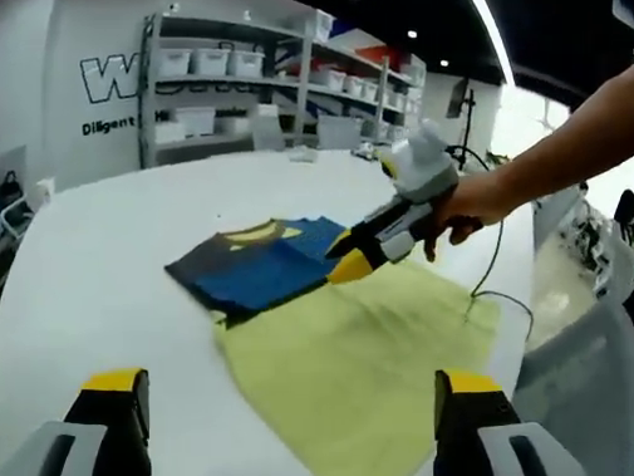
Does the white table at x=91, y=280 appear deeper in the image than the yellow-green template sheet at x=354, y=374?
yes
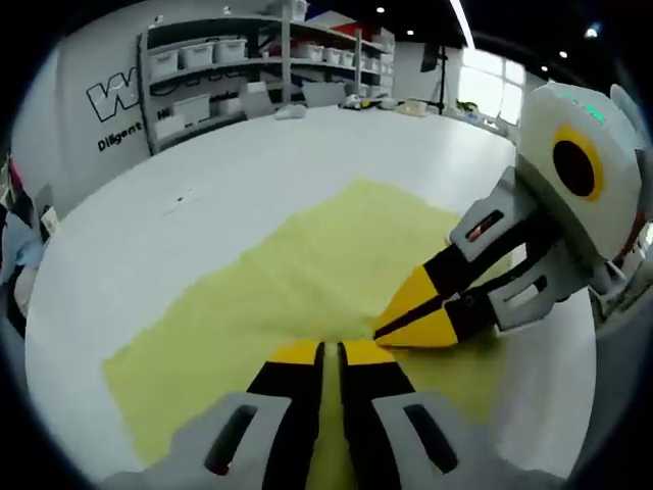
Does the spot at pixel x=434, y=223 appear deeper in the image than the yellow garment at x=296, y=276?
yes
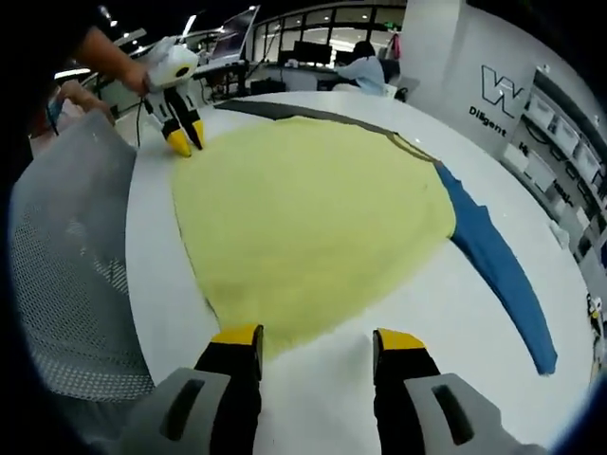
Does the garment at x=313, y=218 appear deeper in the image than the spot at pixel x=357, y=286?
yes
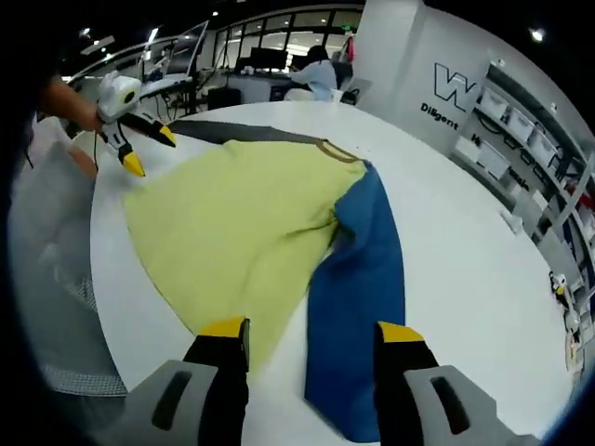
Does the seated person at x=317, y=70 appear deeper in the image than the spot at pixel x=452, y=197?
yes
